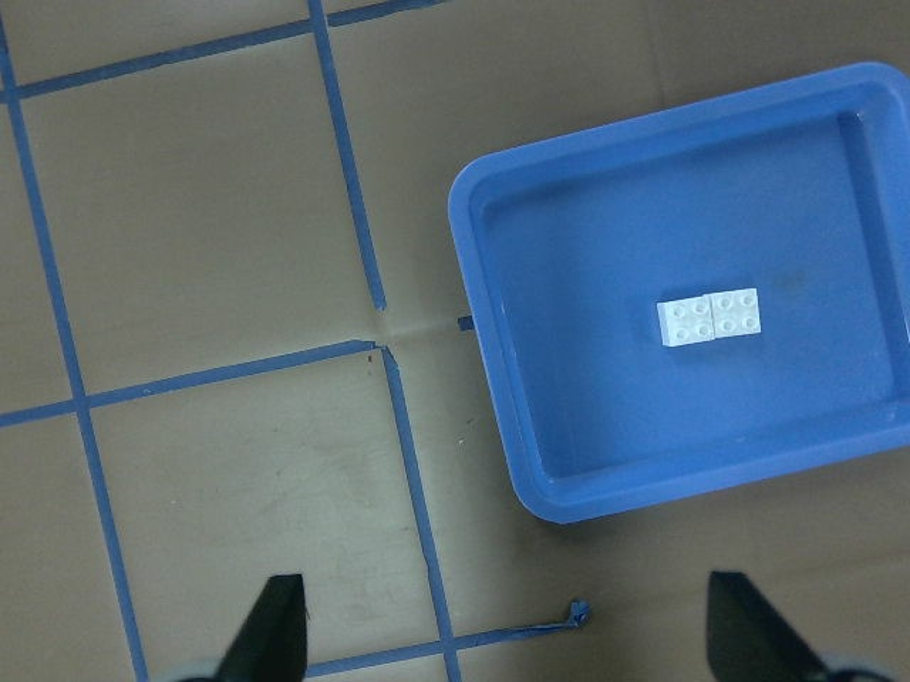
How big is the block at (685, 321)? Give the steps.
Actual span ≈ 3.6 cm
Endpoints: (661, 325), (711, 317)
Span in pixels = √((711 - 661)² + (325 - 317)²) = 51 px
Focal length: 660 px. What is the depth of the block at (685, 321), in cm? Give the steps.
Depth = focal length · actual span / span in pixels = 660 · 3.6 / 51 = 46.6 cm
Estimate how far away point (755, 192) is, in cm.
48.6
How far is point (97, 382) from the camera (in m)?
0.506
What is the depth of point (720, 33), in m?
0.483
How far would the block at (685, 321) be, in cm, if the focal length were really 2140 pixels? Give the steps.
Depth = focal length · actual span / span in pixels = 2140 · 3.6 / 51 = 151.1 cm
